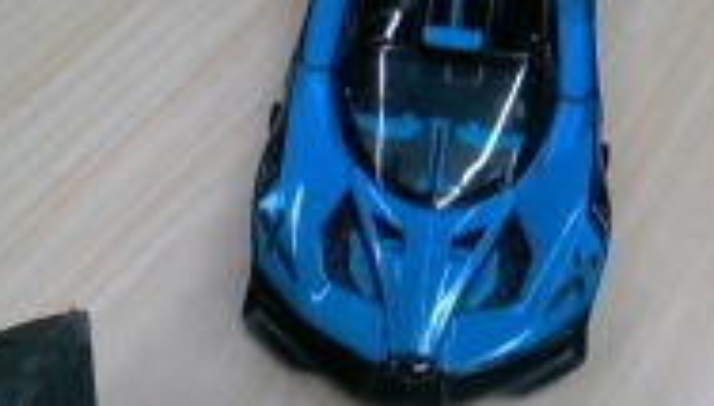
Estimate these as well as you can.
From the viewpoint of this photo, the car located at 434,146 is 162 mm away.
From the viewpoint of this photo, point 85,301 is 168 mm away.
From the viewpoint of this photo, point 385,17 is 178 mm away.
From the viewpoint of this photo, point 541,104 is 169 mm away.
